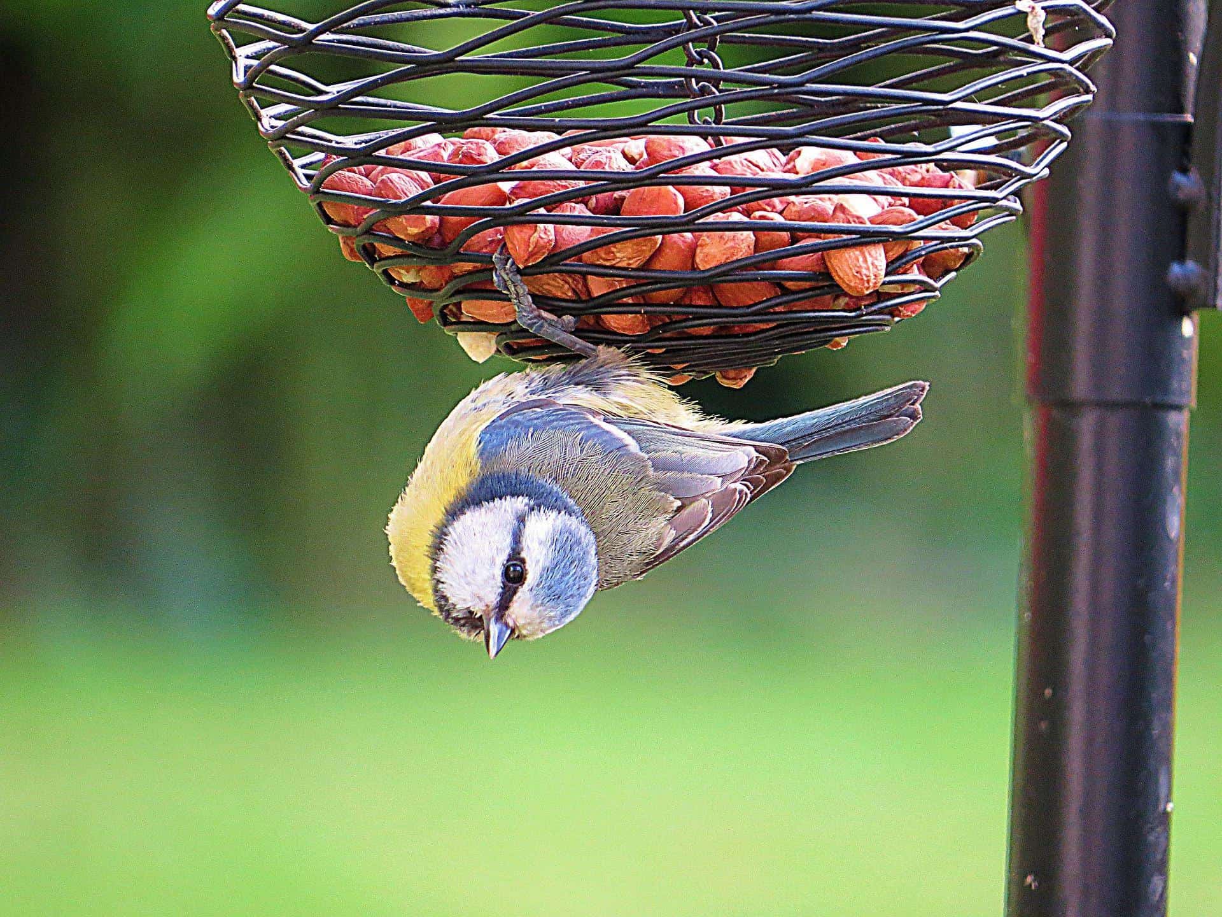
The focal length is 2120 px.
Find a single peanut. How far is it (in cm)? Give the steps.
Location: (855, 260)
Opposite edges: (841, 204), (865, 295)
Apparent span = sqrt((865 - 841)^2 + (295 - 204)^2) = 94 px
Physical span ≈ 1.4 cm
Depth = focal length * physical span / apparent span = 2120 * 1.4 / 94 = 31.6 cm
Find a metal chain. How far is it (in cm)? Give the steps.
Location: (709, 62)
Opposite edges: (698, 13), (714, 144)
Apparent span = sqrt((714 - 698)^2 + (144 - 13)^2) = 132 px
Physical span ≈ 2.3 cm
Depth = focal length * physical span / apparent span = 2120 * 2.3 / 132 = 36.9 cm
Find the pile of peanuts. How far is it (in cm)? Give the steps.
Location: (654, 249)
Opposite edges: (326, 211), (967, 249)
Apparent span = sqrt((967 - 326)^2 + (249 - 211)^2) = 642 px
Physical span ≈ 10.2 cm
Depth = focal length * physical span / apparent span = 2120 * 10.2 / 642 = 33.7 cm
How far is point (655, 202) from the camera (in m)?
0.326
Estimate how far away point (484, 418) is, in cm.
38.9
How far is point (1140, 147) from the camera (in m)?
0.390
